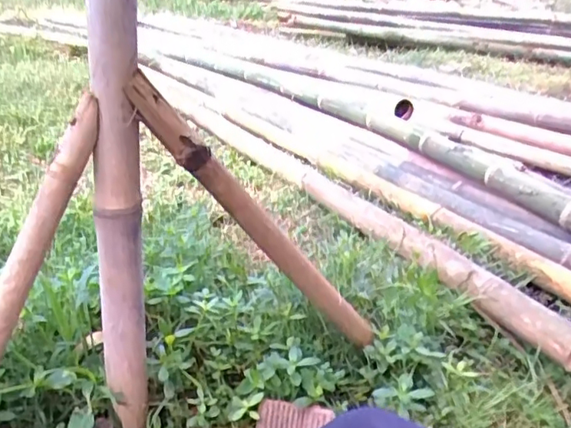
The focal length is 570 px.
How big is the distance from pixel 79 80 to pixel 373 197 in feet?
5.14

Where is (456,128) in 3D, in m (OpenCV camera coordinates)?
(0.532, -0.268, 1.823)

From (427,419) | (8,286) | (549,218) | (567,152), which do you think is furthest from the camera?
(567,152)

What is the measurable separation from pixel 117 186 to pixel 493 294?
2.293ft

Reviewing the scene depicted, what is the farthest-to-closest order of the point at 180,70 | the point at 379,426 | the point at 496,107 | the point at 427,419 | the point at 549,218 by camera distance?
the point at 180,70
the point at 496,107
the point at 549,218
the point at 427,419
the point at 379,426

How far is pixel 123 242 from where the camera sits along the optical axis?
709 mm

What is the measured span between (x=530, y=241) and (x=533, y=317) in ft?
1.04

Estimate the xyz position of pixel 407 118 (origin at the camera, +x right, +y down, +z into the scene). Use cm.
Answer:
(35.8, -28.2, 171.2)

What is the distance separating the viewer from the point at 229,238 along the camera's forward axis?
1.26m

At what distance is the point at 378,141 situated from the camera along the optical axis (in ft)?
5.30

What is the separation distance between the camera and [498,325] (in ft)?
3.58

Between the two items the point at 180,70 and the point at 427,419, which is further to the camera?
the point at 180,70

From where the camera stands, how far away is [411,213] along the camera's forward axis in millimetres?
1388

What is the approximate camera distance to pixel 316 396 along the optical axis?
827mm

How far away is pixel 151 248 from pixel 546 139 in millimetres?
1222

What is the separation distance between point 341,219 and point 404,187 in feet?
0.85

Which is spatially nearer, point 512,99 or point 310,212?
point 310,212

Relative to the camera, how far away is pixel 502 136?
1749mm

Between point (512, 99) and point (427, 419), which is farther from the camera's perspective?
point (512, 99)

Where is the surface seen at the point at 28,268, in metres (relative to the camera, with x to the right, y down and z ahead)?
(-0.295, 0.062, 0.640)

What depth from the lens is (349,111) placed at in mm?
1702

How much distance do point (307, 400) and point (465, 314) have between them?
0.42 metres

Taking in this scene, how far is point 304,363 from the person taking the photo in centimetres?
83.1
